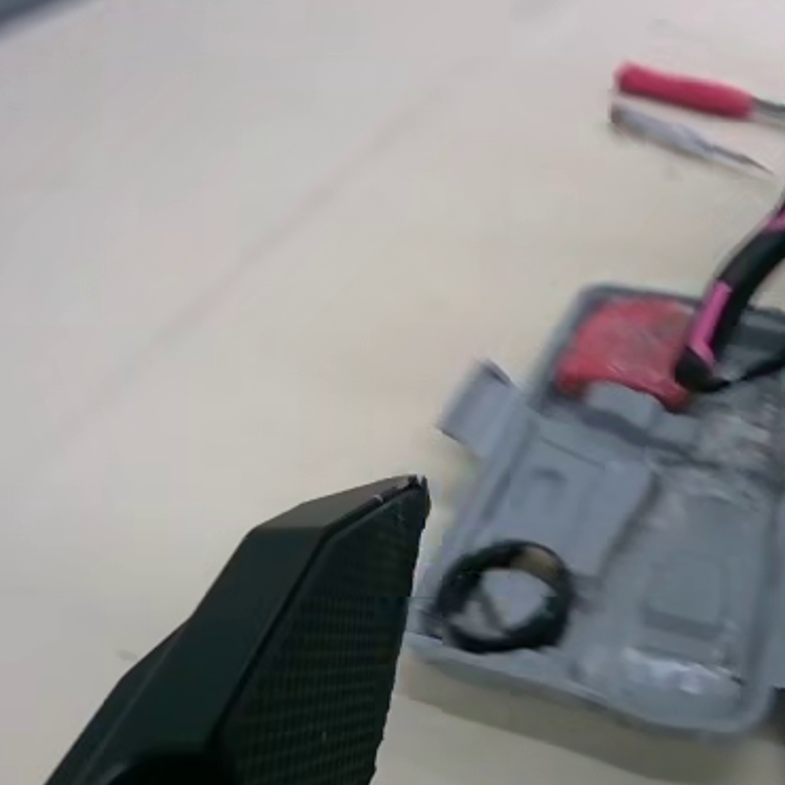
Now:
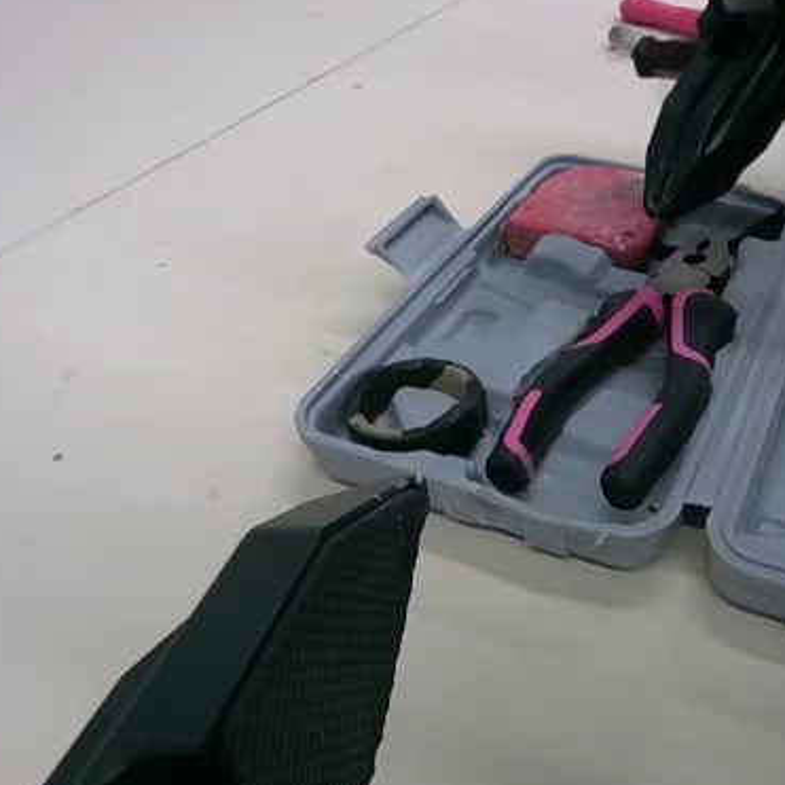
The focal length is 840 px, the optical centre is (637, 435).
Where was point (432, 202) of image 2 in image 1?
[487, 365]
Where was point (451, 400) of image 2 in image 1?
[540, 585]
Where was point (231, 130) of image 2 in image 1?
[262, 261]
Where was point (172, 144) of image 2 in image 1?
[208, 284]
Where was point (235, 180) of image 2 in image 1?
[279, 325]
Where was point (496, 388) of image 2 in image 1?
[581, 570]
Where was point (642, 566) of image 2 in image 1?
[736, 743]
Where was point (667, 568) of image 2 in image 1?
[758, 742]
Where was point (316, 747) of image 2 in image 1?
on the gripper
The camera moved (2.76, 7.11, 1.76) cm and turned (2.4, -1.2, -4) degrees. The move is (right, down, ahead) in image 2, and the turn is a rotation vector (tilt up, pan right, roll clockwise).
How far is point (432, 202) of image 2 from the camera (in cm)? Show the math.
Match in image 1: (487, 365)
Lens distortion: small
With the camera's turn undone = (487, 365) rotated by (-2.4, 1.2, 4) degrees = (509, 391)
Parallax in y = 391 − 202 = 189 px
Pixels from centre = 391 − 435 = -44 px
Depth = (focal length × move down − pixels from centre × move ahead) / parallax = (840 × 7.11 − (-44) × 1.76) / 189 = (5972.4 − (-77.44)) / 189 = 6049.84 / 189 = 32.0 cm
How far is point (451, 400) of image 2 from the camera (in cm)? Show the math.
Match in image 1: (540, 585)
Lens distortion: small
With the camera's turn undone = (540, 585) rotated by (-2.4, 1.2, 4) degrees = (546, 615)
Parallax in y = 615 − 400 = 215 px
Pixels from centre = 615 − 435 = 180 px
Depth = (focal length × move down − pixels from centre × move ahead) / parallax = (840 × 7.11 − 180 × 1.76) / 215 = (5972.4 − 316.8) / 215 = 5655.6 / 215 = 26.3 cm
